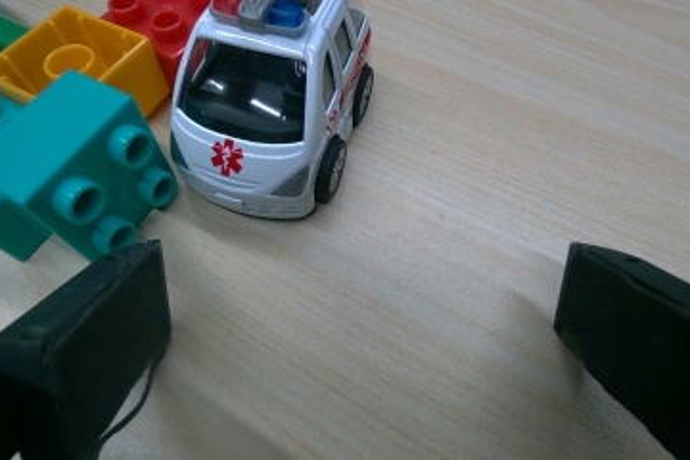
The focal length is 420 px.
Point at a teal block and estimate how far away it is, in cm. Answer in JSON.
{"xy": [73, 161], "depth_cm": 8.4}
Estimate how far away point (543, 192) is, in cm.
11.5
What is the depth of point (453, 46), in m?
0.144
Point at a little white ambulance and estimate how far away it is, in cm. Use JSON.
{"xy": [276, 77], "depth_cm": 9.3}
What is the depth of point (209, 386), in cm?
9.2
